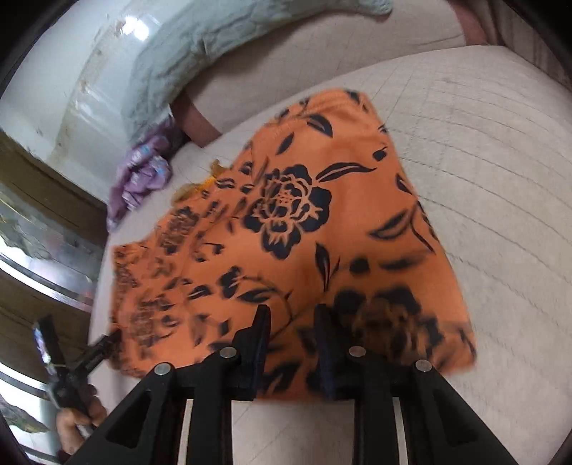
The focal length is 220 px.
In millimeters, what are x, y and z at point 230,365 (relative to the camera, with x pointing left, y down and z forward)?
(22, 42, 72)

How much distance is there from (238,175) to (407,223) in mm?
160

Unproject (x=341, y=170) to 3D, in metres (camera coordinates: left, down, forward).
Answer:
(-0.034, -0.054, 0.136)

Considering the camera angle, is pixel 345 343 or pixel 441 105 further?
pixel 441 105

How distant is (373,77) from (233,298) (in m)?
0.341

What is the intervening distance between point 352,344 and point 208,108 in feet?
1.663

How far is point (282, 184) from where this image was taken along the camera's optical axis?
0.520ft

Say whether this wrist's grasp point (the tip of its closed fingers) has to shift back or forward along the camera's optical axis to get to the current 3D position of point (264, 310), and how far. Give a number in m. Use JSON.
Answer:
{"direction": "back", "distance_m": 0.020}

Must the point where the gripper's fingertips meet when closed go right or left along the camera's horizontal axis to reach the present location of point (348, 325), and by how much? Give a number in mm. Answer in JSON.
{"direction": "right", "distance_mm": 27}

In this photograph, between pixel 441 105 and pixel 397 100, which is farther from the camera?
pixel 397 100

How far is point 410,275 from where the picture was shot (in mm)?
94

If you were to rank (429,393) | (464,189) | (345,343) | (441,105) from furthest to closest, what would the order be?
(441,105), (464,189), (345,343), (429,393)

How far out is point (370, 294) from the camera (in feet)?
0.326

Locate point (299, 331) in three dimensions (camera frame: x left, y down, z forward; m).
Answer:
(-0.005, 0.045, 0.118)

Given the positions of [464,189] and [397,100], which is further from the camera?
[397,100]

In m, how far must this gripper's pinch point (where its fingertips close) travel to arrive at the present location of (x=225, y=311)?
0.047

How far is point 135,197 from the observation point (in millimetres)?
463

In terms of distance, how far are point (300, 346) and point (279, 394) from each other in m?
0.031

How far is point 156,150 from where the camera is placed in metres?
0.425

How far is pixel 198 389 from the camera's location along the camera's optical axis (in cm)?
5.7

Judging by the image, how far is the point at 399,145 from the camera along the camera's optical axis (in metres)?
0.167

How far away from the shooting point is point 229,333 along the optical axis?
0.131 metres

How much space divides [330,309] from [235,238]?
97 mm

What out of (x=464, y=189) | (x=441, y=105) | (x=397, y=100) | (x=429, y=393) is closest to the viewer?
(x=429, y=393)

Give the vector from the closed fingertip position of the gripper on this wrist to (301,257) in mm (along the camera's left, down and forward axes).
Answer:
(-6, -33, 4)

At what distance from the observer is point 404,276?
0.311 ft

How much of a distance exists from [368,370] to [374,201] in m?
0.090
